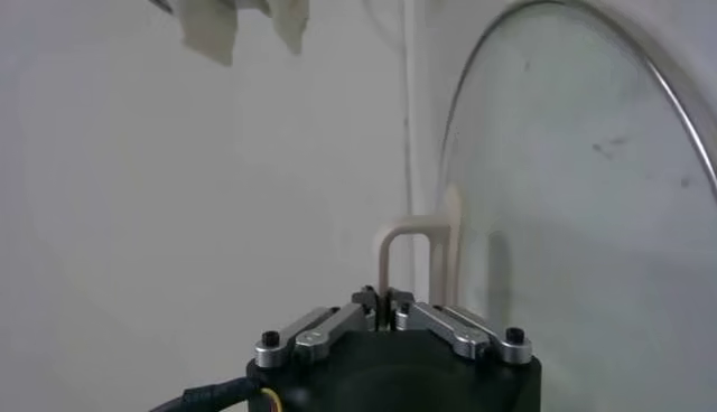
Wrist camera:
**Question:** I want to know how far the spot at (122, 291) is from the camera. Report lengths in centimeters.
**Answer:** 60.9 cm

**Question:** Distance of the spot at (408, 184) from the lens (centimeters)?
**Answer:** 58.5 cm

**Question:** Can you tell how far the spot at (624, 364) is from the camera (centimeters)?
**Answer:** 12.4 cm

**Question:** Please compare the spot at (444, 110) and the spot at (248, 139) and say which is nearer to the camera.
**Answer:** the spot at (444, 110)

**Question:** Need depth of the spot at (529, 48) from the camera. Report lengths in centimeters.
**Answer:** 17.2 cm

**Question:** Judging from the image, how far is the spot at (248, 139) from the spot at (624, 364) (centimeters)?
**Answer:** 54.8 cm

